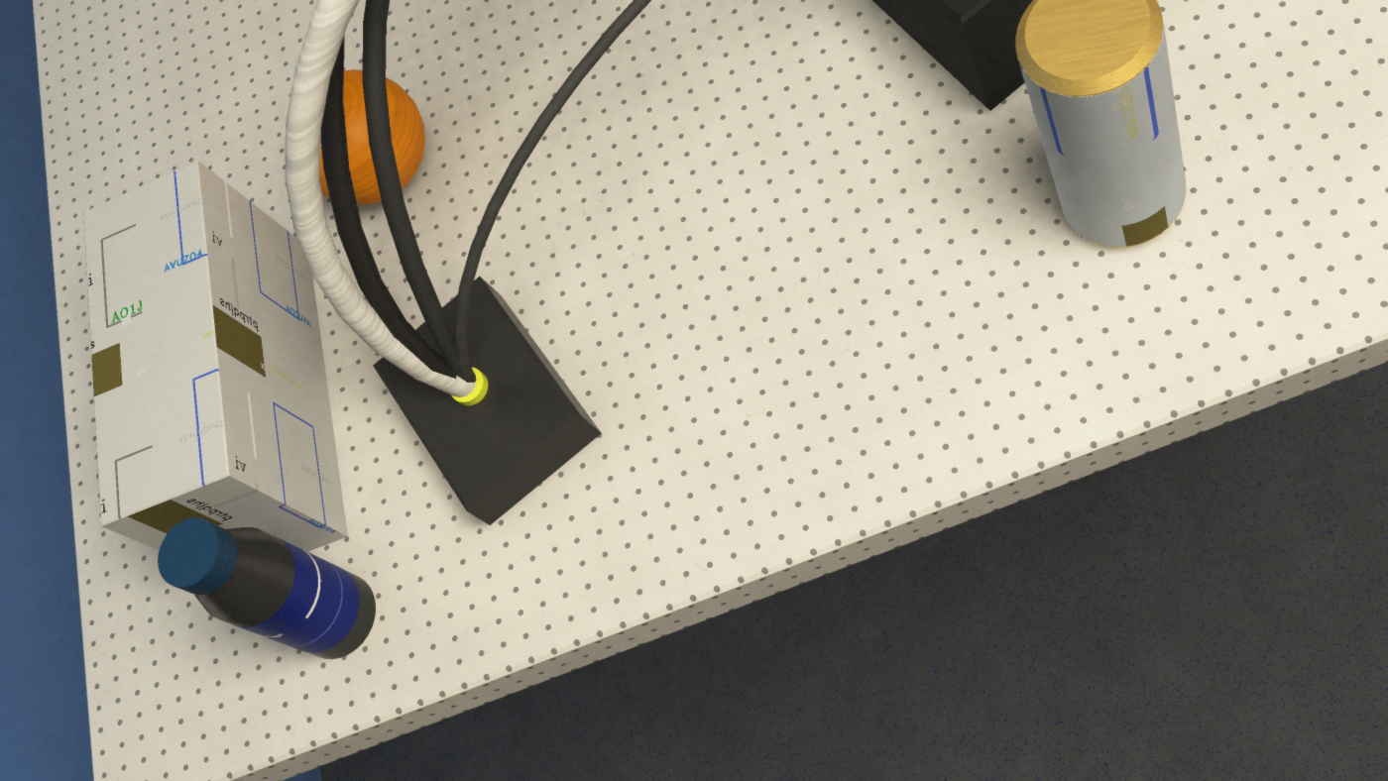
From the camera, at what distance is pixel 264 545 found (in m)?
0.667

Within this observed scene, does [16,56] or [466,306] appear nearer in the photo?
[466,306]

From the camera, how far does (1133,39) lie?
0.555 meters

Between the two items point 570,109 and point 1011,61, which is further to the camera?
point 570,109

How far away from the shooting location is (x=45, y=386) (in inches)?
56.17

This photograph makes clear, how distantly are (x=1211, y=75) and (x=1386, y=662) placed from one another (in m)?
0.799

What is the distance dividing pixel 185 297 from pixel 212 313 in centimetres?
1.9

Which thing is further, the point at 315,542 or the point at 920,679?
the point at 920,679

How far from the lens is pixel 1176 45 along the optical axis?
69.8cm

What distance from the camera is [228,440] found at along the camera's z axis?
0.683 metres

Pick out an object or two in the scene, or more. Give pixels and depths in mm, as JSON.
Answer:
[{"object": "can", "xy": [1105, 115], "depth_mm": 571}]

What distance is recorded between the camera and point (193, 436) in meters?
0.687

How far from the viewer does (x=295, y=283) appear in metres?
0.802

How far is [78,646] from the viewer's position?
132.8 cm

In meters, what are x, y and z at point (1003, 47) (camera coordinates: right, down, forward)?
(0.138, -0.153, 0.685)

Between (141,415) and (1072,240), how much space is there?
42.6 centimetres

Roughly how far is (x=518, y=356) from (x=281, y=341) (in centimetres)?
12.7

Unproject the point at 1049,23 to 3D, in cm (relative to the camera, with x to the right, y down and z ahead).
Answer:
(13.1, -13.6, 57.0)
